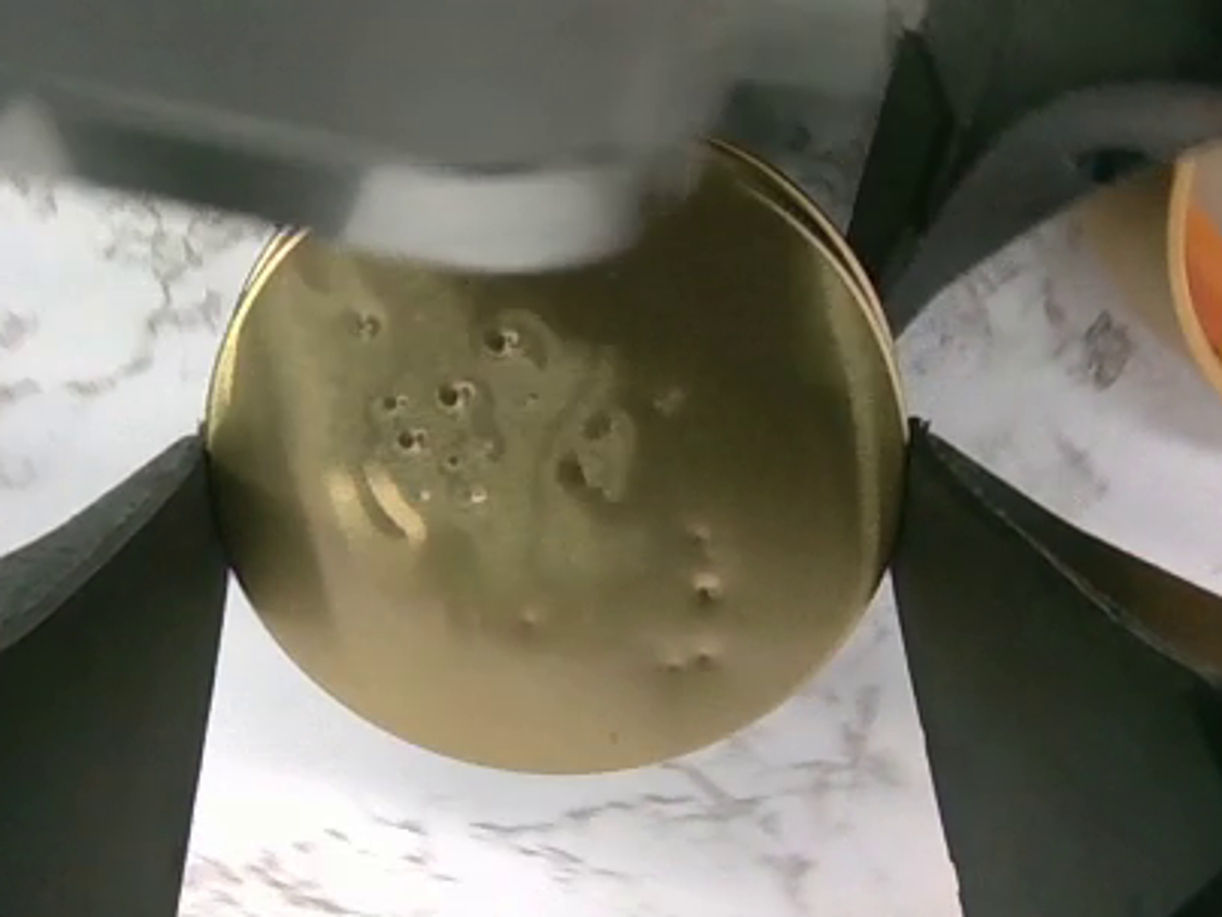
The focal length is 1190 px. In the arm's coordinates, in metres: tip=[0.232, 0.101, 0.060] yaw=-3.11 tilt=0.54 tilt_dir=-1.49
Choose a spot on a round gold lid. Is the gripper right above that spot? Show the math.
Round gold lid: at (561, 519)
Spot straight below the gripper: (569, 477)
Offset right in the image ≈ 0.000 m
Offset up in the image ≈ 0.001 m
Image right, in the arm's axes = (cos(yaw), sin(yaw)) = (cos(-3.11), sin(-3.11)) = (-1.000, -0.032)
Image up, in the arm's axes = (-sin(yaw), cos(yaw)) = (0.032, -1.000)
Move = offset right × image right + offset up × image up = 0.000 × (-1.000, -0.032) + 0.001 × (0.032, -1.000) = (0.000, -0.001) m
Goal = tip + move = (0.232, 0.101) + (0.000, -0.001) = (0.232, 0.100) m
Distance to move = √(0.000² + (-0.001)²) = 0.001 m
Lined up (within 0.02 m)? 0.001 < 0.02, so yes
